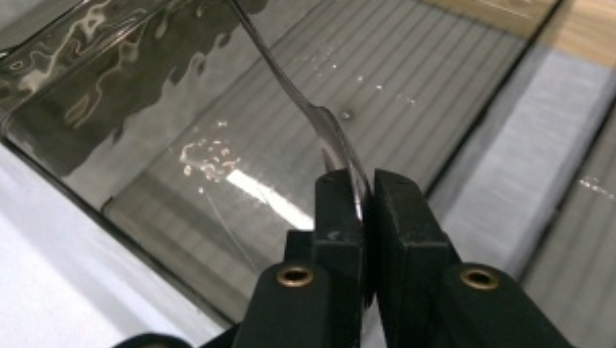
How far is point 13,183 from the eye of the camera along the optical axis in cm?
25.4

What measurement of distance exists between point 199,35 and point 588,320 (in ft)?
0.749

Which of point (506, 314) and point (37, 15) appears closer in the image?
point (506, 314)

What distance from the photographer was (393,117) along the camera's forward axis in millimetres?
252

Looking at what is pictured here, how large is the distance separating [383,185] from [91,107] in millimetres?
162

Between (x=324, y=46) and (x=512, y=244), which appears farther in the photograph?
(x=324, y=46)

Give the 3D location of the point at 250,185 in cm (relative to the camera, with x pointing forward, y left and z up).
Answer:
(23.7, 3.0, -0.6)

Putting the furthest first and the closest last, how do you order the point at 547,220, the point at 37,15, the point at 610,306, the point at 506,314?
the point at 37,15, the point at 547,220, the point at 610,306, the point at 506,314

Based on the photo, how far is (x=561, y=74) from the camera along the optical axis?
0.258 meters

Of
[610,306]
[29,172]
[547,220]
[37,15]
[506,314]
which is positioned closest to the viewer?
[506,314]

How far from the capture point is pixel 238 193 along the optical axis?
0.235m

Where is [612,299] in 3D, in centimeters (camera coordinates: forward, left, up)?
(19.0, -13.3, -5.5)

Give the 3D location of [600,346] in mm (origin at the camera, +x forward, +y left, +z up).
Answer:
(181, -121, -72)

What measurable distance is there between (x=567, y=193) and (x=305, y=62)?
166 mm

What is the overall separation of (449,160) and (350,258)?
85 millimetres

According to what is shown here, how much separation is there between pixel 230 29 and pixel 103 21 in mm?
66

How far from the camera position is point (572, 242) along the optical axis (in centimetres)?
20.5

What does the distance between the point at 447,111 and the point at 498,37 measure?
0.071 meters

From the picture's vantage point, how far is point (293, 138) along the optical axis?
25.1 cm

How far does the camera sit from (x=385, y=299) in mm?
82

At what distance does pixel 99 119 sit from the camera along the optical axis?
8.24 inches

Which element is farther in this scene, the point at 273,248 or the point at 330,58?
the point at 330,58

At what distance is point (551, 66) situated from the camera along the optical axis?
262 millimetres
